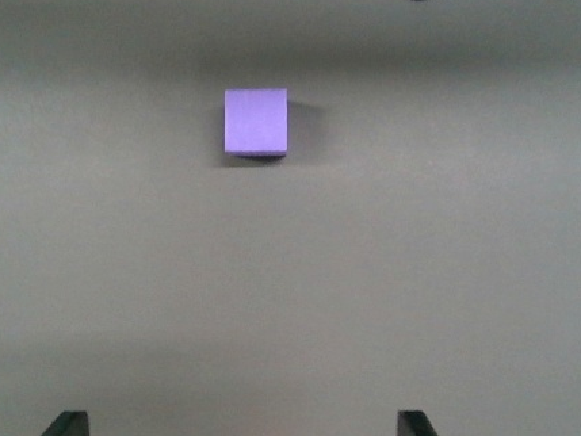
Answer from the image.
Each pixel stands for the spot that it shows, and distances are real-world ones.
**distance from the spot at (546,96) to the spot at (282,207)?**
Around 30.8cm

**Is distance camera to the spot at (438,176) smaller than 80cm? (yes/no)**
Yes

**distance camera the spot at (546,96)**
Around 58.0cm

